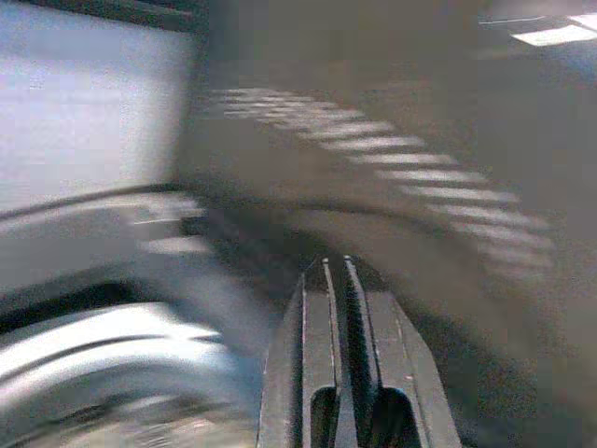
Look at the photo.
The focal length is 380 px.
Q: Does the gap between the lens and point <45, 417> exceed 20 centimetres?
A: Yes.
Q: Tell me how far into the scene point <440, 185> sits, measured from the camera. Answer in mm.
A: It's about 179 millimetres away.
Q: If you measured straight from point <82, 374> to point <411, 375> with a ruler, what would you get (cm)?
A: They're about 41.1 centimetres apart.
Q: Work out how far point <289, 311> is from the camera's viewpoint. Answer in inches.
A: Point <289, 311> sits about 3.2 inches away.
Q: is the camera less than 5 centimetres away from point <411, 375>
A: No.
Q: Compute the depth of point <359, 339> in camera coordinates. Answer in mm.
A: About 76 millimetres.
